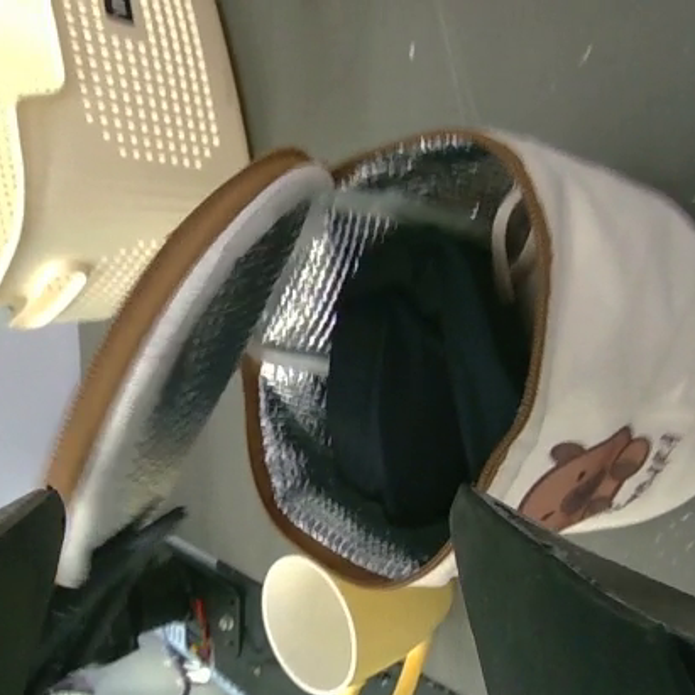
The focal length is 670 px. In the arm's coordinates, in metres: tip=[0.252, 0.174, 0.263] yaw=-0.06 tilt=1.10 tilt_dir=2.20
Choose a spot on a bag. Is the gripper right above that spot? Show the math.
Bag: at (643, 393)
Spot straight below the gripper: (492, 456)
Gap right in the image: about 0.017 m
Gap up in the image: about 0.018 m
Image right, in the arm's axes = (cos(yaw), sin(yaw)) = (cos(-0.06), sin(-0.06)) = (0.998, -0.060)
Image up, in the arm's axes = (-sin(yaw), cos(yaw)) = (0.060, 0.998)
Move = gap right * image right + gap up * image up = 0.017 * (0.998, -0.060) + 0.018 * (0.060, 0.998) = (0.018, 0.017) m
New position = tip + move = (0.252, 0.174) + (0.018, 0.017) = (0.270, 0.191) m
Length of the move = sqrt(0.018^2 + 0.017^2) = 0.025 m
Lined up (within 0.02 m)? 0.025 >= 0.02, so no
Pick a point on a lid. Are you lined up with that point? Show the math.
Lid: at (175, 345)
Spot straight below the gripper: (492, 456)
Gap right in the image: about -0.036 m
Gap up in the image: about 0.034 m
Image right, in the arm's axes = (cos(yaw), sin(yaw)) = (cos(-0.06), sin(-0.06)) = (0.998, -0.060)
Image up, in the arm's axes = (-sin(yaw), cos(yaw)) = (0.060, 0.998)
Move = gap right * image right + gap up * image up = -0.036 * (0.998, -0.060) + 0.034 * (0.060, 0.998) = (-0.034, 0.036) m
New position = tip + move = (0.252, 0.174) + (-0.034, 0.036) = (0.218, 0.210) m
Length of the move = sqrt((-0.034)^2 + 0.036^2) = 0.050 m
Lined up (within 0.02 m)? 0.050 >= 0.02, so no
